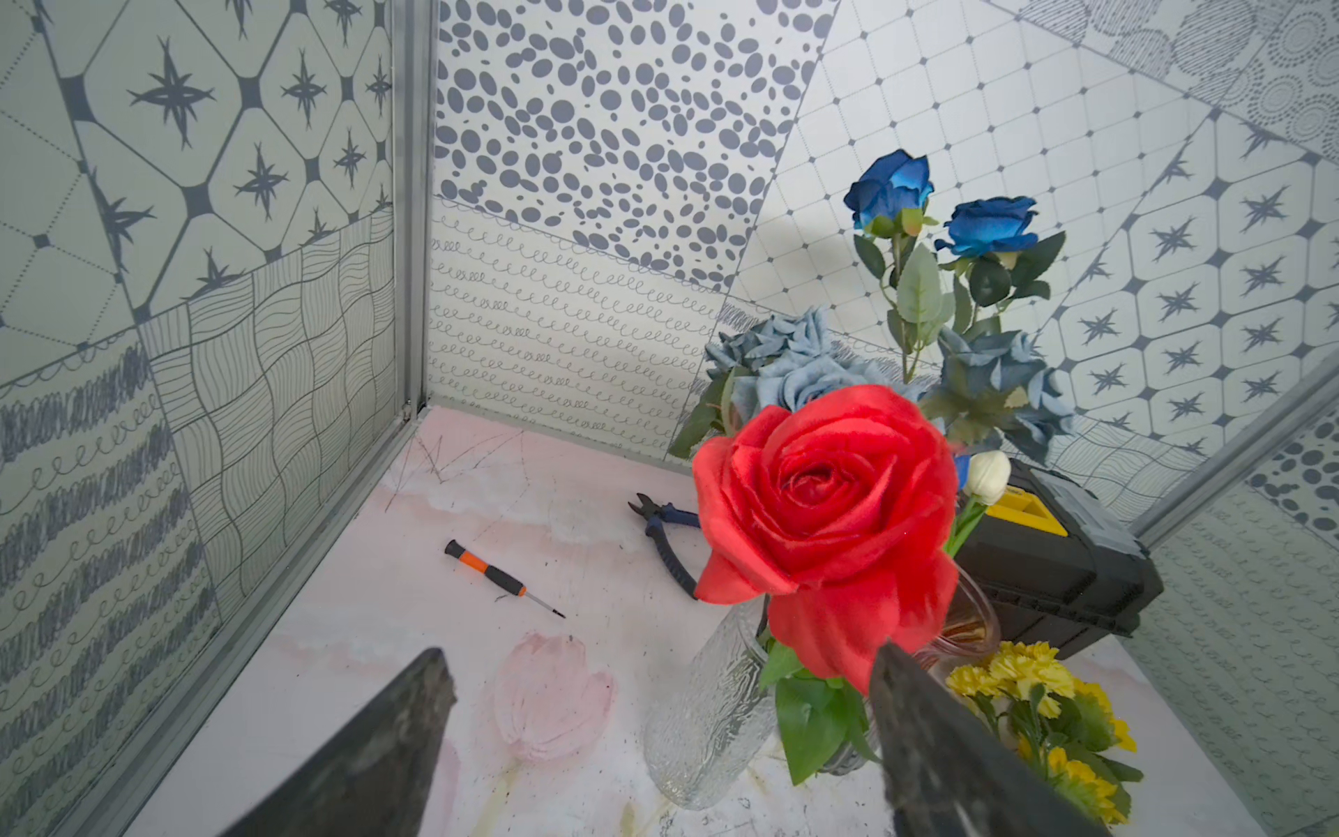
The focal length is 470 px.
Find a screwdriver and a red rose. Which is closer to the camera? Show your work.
Screwdriver: at (457, 550), depth: about 49.8 cm
Red rose: at (830, 489), depth: about 14.3 cm
Compare the depths: 14.3 < 49.8
Closer: red rose
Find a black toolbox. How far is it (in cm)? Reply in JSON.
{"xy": [1071, 585], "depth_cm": 56.5}
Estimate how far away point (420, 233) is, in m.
0.563
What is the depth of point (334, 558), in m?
0.464
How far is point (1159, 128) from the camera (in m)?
0.503
